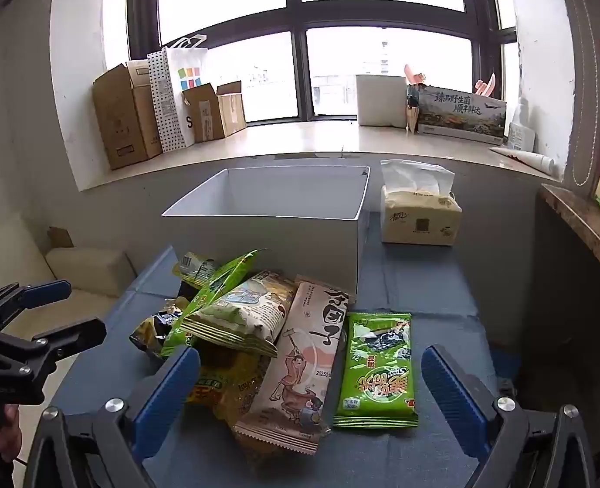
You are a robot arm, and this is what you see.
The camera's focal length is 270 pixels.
Prompt: Depth ordering question: the spot at pixel 108,237 in front of the spot at pixel 521,168 relative to the camera?
Response: No.

Prompt: Looking at this photo, what's the depth of the spot at pixel 461,471?
Response: 14.1 centimetres.

Prompt: Which one is more distant from the lens: the spot at pixel 380,297 or the spot at pixel 433,152?
Response: The spot at pixel 433,152.

Prompt: If I'm looking through this camera, how far away is the spot at pixel 352,200?
Response: 47.9 centimetres.

Prompt: What distance separates the spot at pixel 511,135 from the camera?
Response: 54.5 centimetres.

Prompt: The spot at pixel 352,200 is how far from the spot at pixel 108,237?
Response: 86.0 centimetres.

Prompt: In the actual world, the spot at pixel 511,135 is how far from the spot at pixel 433,152?
Response: 33.8 centimetres.

